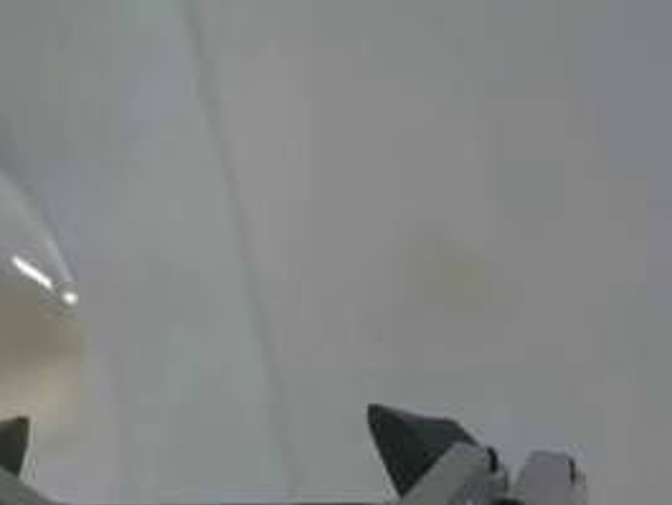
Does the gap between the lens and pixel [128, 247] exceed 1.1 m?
No.
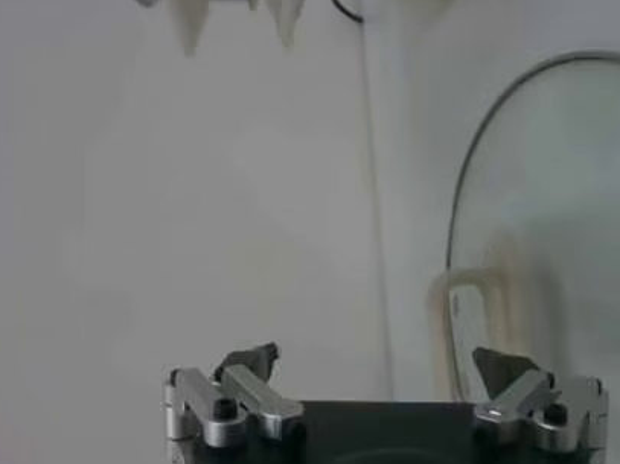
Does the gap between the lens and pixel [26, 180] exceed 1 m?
No.
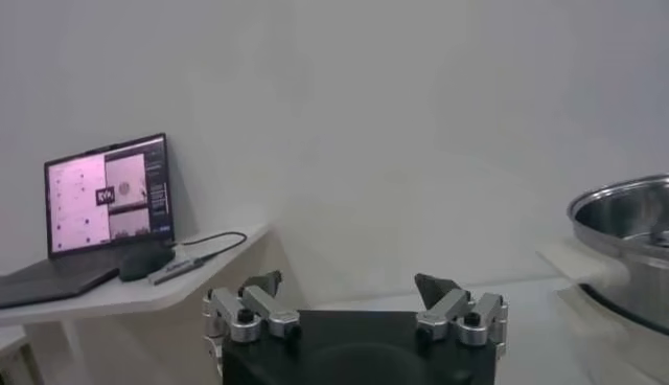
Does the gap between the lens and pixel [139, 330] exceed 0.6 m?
Yes.
